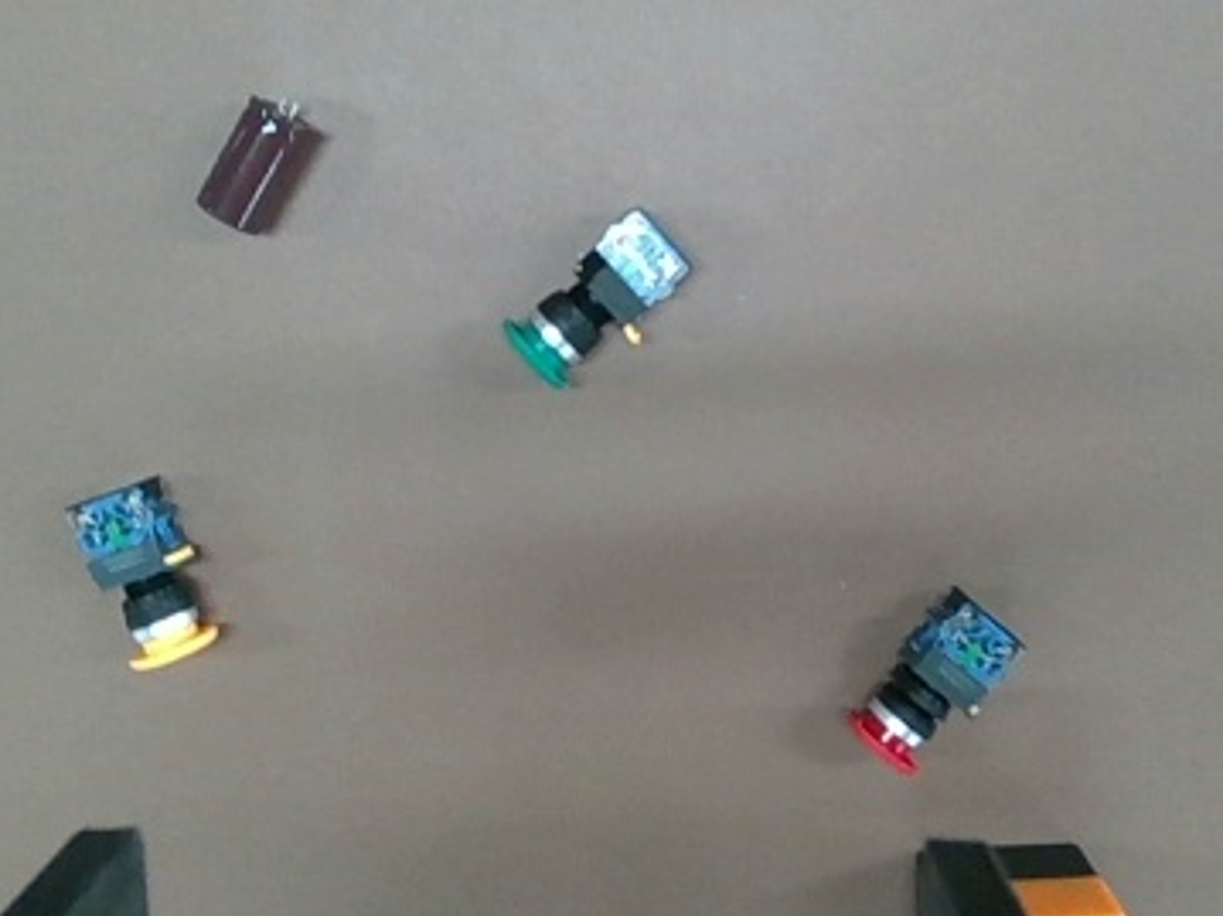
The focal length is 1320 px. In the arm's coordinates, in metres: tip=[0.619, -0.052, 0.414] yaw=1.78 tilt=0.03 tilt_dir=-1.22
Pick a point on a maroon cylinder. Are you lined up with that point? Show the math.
Maroon cylinder: at (270, 144)
Spot straight below the gripper: (623, 409)
Gap right in the image ≈ -0.142 m
Gap up in the image ≈ 0.114 m
Image right, in the arm's axes = (cos(yaw), sin(yaw)) = (cos(1.78), sin(1.78)) = (-0.208, 0.978)
Image up, in the arm's axes = (-sin(yaw), cos(yaw)) = (-0.978, -0.208)
Move = gap right · image right + gap up · image up = -0.142 · (-0.208, 0.978) + 0.114 · (-0.978, -0.208) = (-0.082, -0.163) m
Goal = tip + move = (0.619, -0.052) + (-0.082, -0.163) = (0.537, -0.215) m
Length of the move = √((-0.082)² + (-0.163)²) = 0.182 m
Lined up (within 0.02 m)? 0.182 ≥ 0.02, so no
